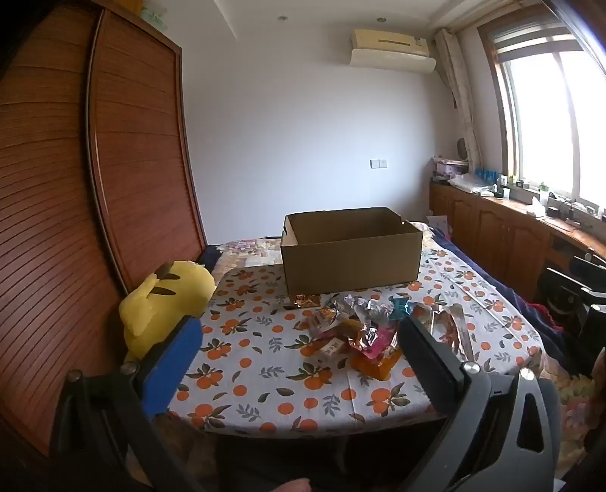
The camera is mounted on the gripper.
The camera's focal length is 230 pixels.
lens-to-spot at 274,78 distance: 1.74 m
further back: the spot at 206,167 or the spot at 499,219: the spot at 206,167
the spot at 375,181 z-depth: 2.15 m
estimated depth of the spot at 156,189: 0.86 m
